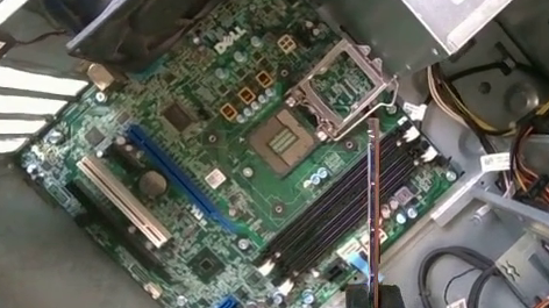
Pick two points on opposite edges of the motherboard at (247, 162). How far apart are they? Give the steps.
Actual size ~ 24.5 cm
Edge pixels: (128, 273), (364, 55)
Apparent size = sqrt((364 - 128)**2 + (273 - 55)**2) = 321 px
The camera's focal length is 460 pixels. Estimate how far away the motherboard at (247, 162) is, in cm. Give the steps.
Distance from the camera = focal length * actual size / apparent size = 460 * 24.5 / 321 = 35.1 cm
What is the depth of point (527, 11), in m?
0.321
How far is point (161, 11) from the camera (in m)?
0.246
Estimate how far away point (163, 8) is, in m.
0.246
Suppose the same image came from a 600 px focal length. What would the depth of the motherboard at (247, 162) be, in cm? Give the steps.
Distance from the camera = focal length * actual size / apparent size = 600 * 24.5 / 321 = 45.8 cm
